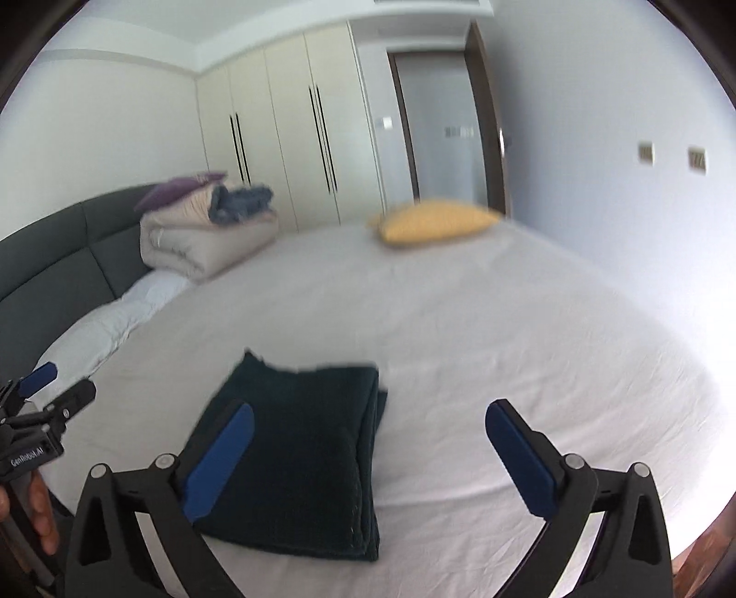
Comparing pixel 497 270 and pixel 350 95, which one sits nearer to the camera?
pixel 497 270

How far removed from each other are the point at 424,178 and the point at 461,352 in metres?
3.205

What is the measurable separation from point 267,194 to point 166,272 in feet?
2.330

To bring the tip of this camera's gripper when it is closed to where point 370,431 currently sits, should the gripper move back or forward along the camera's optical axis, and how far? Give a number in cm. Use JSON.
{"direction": "forward", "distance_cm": 14.3}

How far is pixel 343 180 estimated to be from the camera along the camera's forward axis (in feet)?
7.508

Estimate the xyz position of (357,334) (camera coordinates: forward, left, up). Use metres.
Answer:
(0.501, 0.016, -0.036)

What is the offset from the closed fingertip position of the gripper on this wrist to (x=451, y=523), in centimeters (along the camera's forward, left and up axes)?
(6.1, -7.4, -14.9)

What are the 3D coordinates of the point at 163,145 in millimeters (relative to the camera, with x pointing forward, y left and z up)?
(1528, 1655, 1379)

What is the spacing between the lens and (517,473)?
8.0 centimetres

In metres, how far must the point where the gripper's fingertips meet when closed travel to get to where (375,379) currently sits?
0.220

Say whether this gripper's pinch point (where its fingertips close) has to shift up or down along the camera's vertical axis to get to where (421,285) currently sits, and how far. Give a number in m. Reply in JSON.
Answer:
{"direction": "up", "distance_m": 0.102}

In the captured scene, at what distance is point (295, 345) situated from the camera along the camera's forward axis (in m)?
0.511

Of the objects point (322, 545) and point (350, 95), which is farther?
point (350, 95)

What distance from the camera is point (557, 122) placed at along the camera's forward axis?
1.360m

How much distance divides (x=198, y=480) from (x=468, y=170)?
3763 mm

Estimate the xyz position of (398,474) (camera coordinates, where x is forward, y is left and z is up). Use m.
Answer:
(0.249, -0.032, -0.161)

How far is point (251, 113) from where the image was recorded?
6.358ft

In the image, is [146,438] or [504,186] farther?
[504,186]

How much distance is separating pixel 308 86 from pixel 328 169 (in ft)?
2.782

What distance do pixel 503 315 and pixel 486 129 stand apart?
2617 mm

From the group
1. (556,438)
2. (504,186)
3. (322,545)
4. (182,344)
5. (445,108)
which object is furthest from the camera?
(445,108)

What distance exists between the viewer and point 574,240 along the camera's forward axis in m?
1.611

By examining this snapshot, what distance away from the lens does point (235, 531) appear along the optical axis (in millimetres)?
184

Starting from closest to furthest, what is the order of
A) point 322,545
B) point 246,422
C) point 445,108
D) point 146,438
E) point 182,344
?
point 246,422 < point 322,545 < point 146,438 < point 182,344 < point 445,108

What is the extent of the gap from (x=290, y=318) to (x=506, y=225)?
2.854ft

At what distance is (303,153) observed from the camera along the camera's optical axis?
215.3 centimetres

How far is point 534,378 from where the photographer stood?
31.2 cm
